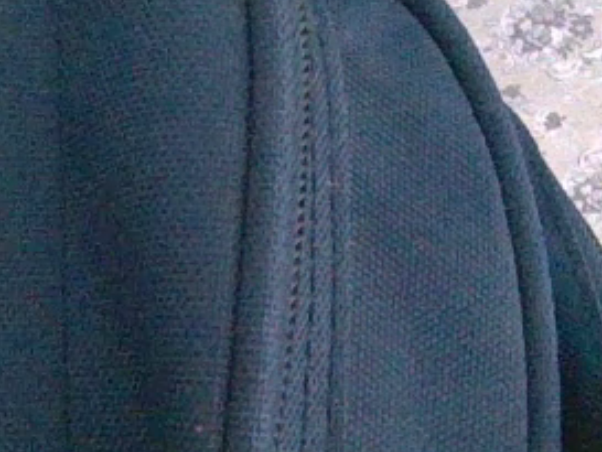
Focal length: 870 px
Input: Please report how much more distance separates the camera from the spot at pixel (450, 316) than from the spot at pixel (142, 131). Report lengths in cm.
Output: 2.0 cm
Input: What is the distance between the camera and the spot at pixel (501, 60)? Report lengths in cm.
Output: 56.6 cm
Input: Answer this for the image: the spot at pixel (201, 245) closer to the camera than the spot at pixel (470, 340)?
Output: yes
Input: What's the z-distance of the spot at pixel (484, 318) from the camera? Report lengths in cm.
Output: 11.6 cm
